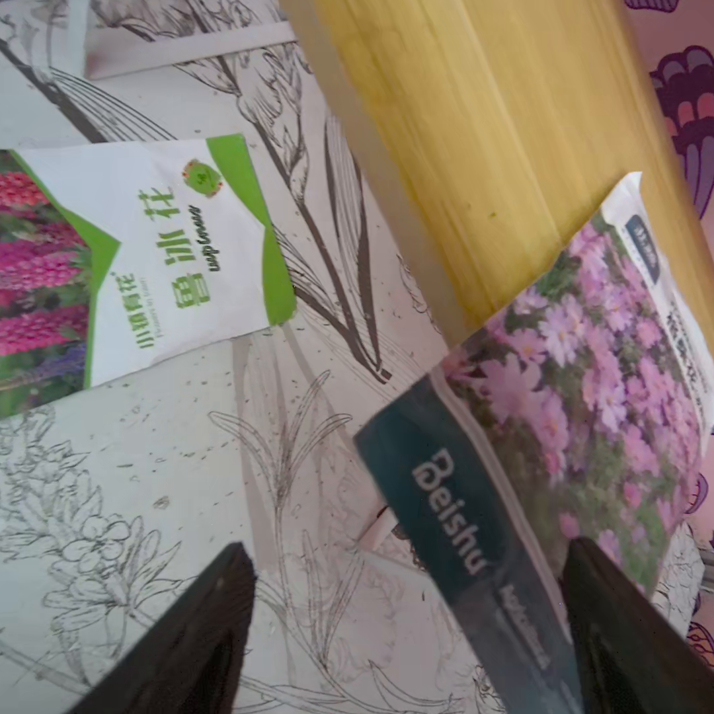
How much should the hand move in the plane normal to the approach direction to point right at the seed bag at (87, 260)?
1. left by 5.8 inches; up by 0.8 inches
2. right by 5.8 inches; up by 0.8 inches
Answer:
1. left by 5.8 inches; up by 0.8 inches
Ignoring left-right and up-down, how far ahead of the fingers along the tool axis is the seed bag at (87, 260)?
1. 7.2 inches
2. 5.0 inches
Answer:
2. 5.0 inches
